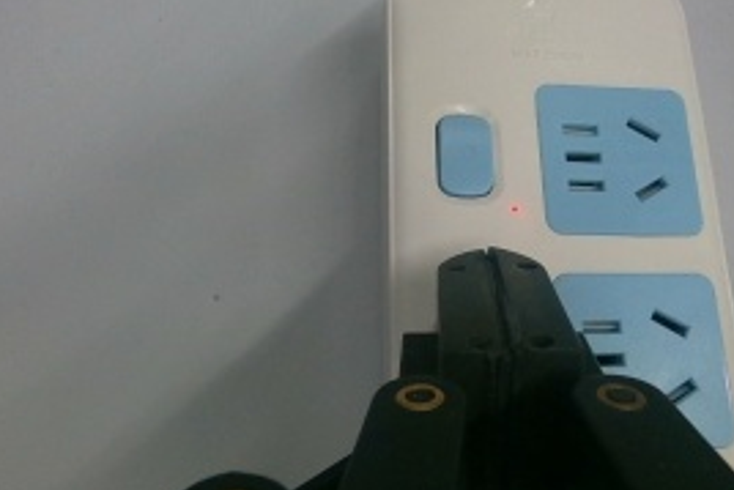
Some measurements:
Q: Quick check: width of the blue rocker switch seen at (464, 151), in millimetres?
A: Roughly 12 mm.
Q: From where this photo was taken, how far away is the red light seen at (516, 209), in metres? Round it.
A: The depth is 0.12 m.
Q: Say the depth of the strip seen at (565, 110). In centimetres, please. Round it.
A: Roughly 13 cm from the viewpoint.
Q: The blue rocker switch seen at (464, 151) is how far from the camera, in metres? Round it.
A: Depth: 0.12 m.
